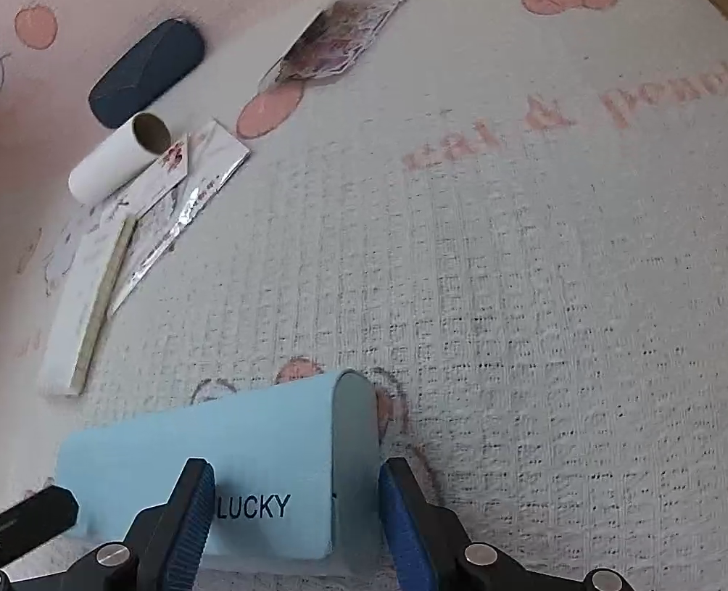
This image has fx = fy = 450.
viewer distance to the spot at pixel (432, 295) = 147 mm
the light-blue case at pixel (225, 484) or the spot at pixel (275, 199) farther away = The spot at pixel (275, 199)
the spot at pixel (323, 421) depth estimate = 112 mm
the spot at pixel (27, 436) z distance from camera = 252 mm
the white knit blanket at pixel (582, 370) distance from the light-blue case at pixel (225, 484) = 106 mm
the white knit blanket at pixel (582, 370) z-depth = 113 mm
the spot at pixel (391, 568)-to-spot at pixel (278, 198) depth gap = 104 mm
